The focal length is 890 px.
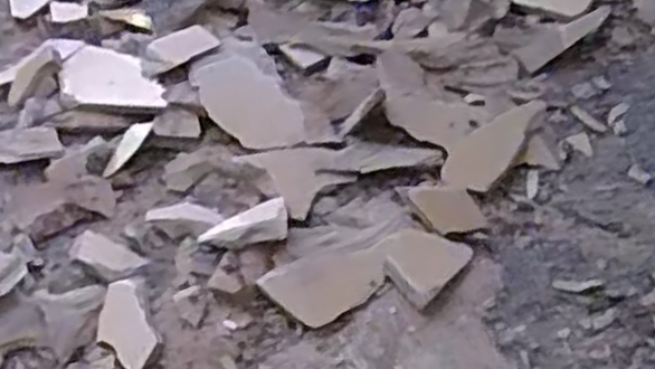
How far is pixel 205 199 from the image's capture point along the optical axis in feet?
2.516

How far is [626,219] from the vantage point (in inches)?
27.61

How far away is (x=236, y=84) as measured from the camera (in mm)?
858

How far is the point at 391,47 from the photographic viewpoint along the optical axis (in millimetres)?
866

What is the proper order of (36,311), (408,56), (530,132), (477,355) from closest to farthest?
(477,355)
(36,311)
(530,132)
(408,56)

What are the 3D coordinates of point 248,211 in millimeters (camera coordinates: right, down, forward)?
(-66, 23, 740)

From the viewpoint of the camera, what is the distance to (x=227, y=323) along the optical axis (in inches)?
26.18

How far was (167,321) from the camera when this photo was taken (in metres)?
0.672

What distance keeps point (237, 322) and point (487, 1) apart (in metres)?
0.432

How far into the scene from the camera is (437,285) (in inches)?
26.28

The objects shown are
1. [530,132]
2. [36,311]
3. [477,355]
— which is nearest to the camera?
[477,355]

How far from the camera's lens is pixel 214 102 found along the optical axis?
0.844 metres

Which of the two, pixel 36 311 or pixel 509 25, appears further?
pixel 509 25

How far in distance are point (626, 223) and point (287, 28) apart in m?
0.395

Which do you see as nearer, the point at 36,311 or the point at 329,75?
the point at 36,311

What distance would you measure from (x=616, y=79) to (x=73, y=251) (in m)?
0.498

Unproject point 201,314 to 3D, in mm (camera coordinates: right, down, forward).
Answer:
(-95, 98, 672)

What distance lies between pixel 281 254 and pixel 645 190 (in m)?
0.295

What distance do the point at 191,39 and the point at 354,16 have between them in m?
0.167

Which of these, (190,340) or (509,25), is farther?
(509,25)

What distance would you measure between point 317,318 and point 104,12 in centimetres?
48.7

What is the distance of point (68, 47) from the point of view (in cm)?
94.2

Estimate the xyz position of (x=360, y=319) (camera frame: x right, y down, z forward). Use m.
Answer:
(0.024, 0.099, 0.656)
